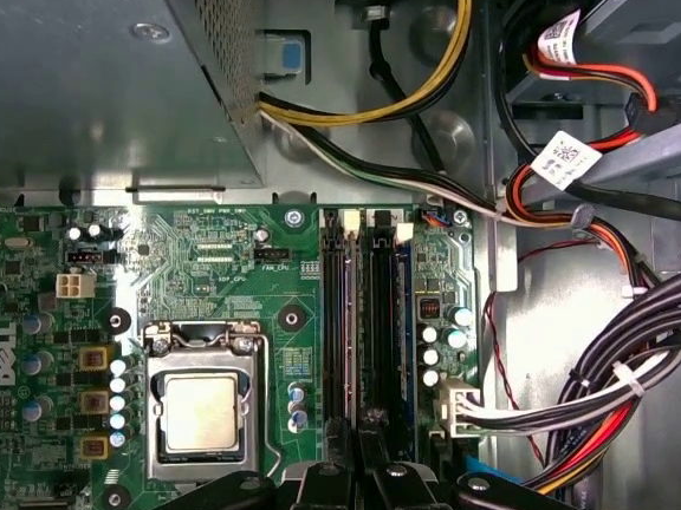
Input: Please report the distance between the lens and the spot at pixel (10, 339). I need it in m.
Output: 0.193
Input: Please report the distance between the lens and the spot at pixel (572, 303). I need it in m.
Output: 0.226
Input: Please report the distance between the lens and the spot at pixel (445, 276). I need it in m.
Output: 0.206
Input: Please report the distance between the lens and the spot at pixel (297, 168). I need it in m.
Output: 0.216
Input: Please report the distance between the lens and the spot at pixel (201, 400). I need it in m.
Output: 0.192
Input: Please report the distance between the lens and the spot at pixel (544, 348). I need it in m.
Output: 0.224
